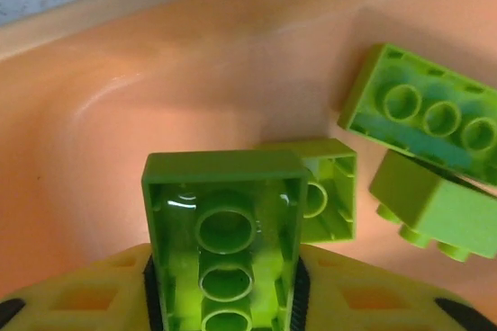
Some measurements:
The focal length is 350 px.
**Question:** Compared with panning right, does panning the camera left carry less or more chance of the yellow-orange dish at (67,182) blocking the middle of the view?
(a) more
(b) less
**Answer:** a

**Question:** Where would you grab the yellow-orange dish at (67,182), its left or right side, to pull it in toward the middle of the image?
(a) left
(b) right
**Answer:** b

